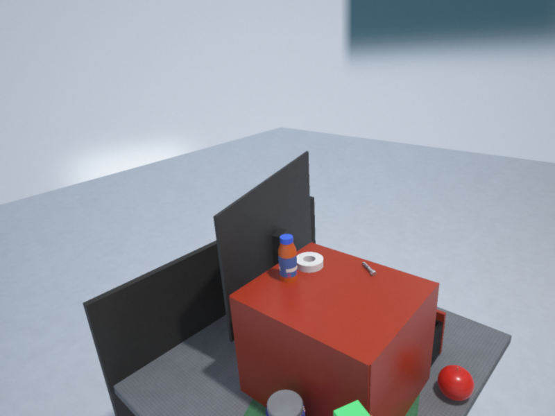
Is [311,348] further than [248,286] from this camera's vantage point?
No

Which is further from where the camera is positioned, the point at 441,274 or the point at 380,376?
the point at 441,274

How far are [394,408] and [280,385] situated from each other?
0.249 metres

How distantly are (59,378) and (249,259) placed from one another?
1445 mm

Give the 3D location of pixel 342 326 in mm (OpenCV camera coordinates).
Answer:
(130, 237, 826)

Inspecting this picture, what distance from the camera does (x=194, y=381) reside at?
1091 mm

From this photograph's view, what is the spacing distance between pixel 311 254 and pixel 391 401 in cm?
38.3

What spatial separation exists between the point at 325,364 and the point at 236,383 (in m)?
0.372

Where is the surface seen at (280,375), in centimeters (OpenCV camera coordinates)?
(0.7, 37.1, 91.3)

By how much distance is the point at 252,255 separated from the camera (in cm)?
113.2

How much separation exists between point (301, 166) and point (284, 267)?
1.670 ft

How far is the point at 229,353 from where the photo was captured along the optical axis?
3.878ft

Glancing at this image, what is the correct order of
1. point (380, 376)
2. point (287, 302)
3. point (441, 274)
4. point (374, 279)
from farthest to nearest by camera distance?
point (441, 274) > point (374, 279) > point (287, 302) > point (380, 376)

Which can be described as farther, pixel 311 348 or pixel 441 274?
pixel 441 274

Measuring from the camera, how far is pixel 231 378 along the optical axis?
1.094 meters

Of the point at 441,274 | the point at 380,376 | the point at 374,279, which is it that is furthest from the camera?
the point at 441,274

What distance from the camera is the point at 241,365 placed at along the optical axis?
1012 mm

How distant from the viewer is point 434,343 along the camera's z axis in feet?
3.476

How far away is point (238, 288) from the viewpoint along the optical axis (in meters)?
1.081

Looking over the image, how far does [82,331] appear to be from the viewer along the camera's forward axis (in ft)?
7.471

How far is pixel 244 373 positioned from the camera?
101.3cm

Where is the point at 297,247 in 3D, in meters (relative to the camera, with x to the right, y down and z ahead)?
(0.069, 0.139, 1.438)

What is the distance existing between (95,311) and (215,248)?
0.376 metres
